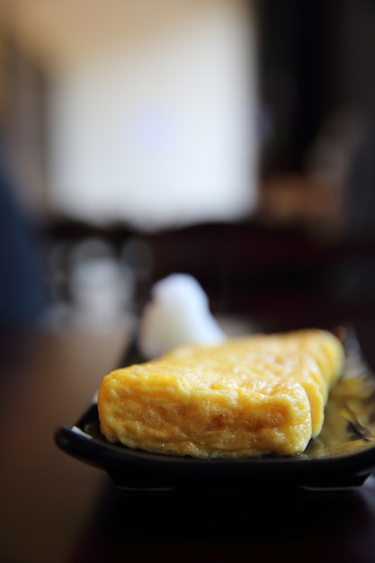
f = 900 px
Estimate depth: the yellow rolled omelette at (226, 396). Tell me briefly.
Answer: The estimated depth of the yellow rolled omelette at (226, 396) from the camera is 335 millimeters.
